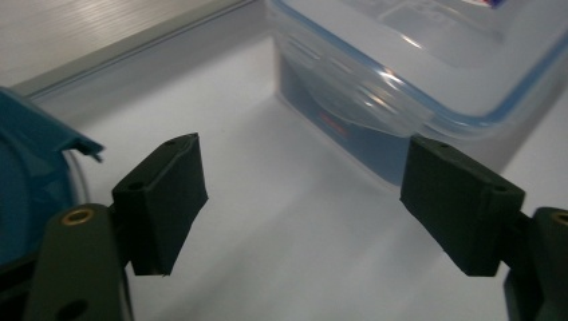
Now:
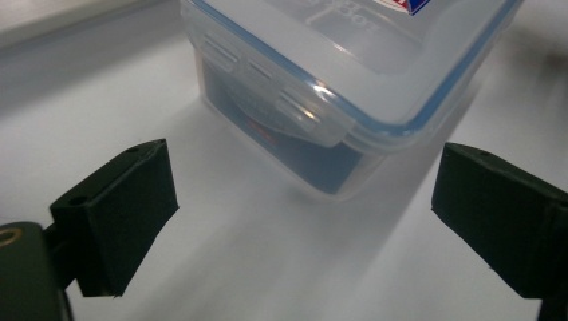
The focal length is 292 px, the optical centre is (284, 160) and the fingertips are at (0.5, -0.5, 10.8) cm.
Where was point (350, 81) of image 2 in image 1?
[427, 75]
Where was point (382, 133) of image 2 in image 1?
[459, 123]
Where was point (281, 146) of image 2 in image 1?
[352, 138]
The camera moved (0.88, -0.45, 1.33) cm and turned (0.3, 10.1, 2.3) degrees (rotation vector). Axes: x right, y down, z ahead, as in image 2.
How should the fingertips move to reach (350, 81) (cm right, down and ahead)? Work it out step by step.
Same point in image 1: (427, 75)
Lens distortion: small
Corrected for the turn = (427, 75) rotated by (-0.3, -10.1, -2.3) degrees = (364, 78)
Shift in x = 364 - 350 = 14 px
Pixels from centre = 364 - 284 = 80 px
Depth = (focal length · move right - pixels from centre · move ahead) / shift = (292 · 0.88 - 80 · 1.33) / 14 = (256.96 - 106.4) / 14 = 150.56 / 14 = 10.8 cm
Right of the camera = (x - centre x) · depth / focal length = (350 - 284) · 10.8 / 292 = 2.4 cm
Down from the camera = (y - centre y) · depth / focal length = (81 - 160) · 10.8 / 292 = -2.9 cm
From the fingertips = (right, down, depth) - fingertips = (2.4, -2.9, 10.8) - (0.5, -0.5, 10.8) = (1.9, -2.4, 0.0) cm
Between the fingers? no
